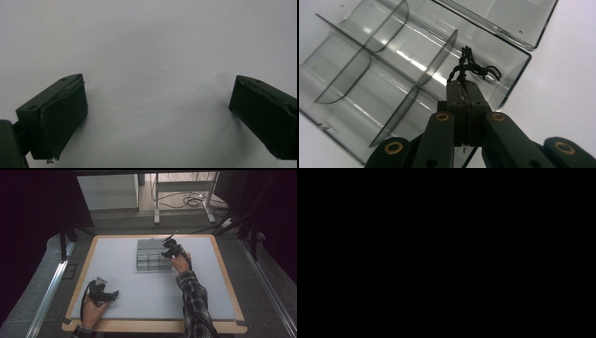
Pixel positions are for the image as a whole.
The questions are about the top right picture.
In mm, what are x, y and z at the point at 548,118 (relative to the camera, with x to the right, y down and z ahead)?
(94, 32, 140)

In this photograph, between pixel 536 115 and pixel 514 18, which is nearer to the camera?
pixel 536 115

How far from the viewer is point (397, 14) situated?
14.8cm

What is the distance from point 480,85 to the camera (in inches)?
5.66

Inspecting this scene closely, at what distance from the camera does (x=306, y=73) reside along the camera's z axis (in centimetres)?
15.2

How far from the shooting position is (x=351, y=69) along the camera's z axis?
139mm

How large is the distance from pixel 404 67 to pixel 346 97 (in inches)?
2.43

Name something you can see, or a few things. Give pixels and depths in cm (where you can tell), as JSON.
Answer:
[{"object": "organizer box", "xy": [404, 76], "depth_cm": 14.8}, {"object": "small twisted black cord", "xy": [470, 69]}]

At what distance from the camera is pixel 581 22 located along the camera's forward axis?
0.16m

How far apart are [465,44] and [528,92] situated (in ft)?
0.25

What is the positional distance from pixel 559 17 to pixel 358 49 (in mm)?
216

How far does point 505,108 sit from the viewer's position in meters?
0.14

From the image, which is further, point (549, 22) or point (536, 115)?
point (549, 22)

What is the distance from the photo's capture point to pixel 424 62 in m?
0.15

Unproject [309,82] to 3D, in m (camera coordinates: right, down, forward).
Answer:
(-0.138, -0.002, 0.151)

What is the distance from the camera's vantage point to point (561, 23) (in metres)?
0.16
